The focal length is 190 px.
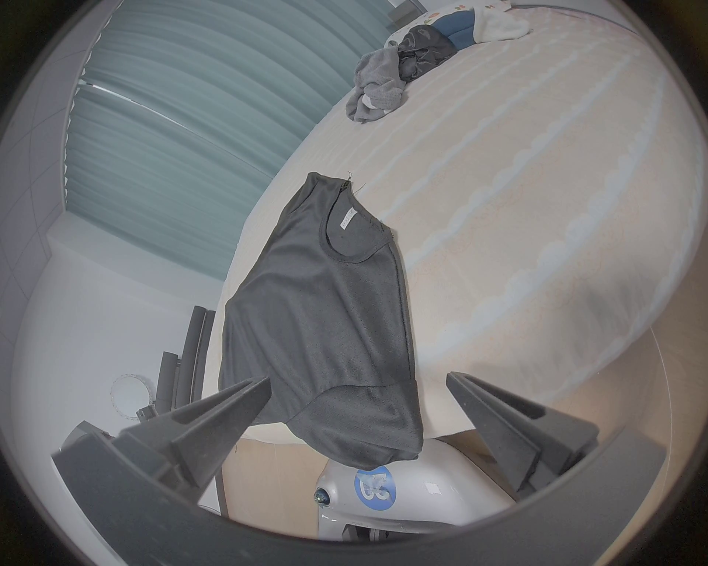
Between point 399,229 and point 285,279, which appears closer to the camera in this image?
point 399,229

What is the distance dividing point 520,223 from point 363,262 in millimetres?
151

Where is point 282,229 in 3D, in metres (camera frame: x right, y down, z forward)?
(-0.171, -0.128, 0.434)

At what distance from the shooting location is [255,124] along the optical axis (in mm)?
1081

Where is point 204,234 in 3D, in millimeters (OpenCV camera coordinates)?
(-1618, -528, 1715)

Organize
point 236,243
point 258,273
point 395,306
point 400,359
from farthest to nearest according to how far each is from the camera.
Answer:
point 236,243
point 258,273
point 395,306
point 400,359

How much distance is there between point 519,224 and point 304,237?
12.47 inches

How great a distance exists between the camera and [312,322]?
0.234m

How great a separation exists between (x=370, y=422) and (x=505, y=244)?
0.547 feet

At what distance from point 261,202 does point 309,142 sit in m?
0.464

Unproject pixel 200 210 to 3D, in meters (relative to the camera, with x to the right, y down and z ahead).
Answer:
(-1.504, -0.713, 1.494)

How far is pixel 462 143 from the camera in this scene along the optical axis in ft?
0.539

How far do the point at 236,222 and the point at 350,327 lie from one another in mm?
2040

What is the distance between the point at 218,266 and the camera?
2.127 metres

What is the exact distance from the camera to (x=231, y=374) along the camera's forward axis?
1.293ft

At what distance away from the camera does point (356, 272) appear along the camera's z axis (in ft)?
0.680

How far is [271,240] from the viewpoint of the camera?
18.45 inches

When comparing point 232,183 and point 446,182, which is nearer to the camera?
point 446,182

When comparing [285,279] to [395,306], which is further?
[285,279]

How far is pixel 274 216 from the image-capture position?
2.016 ft

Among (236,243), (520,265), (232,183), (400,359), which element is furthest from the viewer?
(236,243)

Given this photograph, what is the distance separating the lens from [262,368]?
28.9cm

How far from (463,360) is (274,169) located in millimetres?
1792
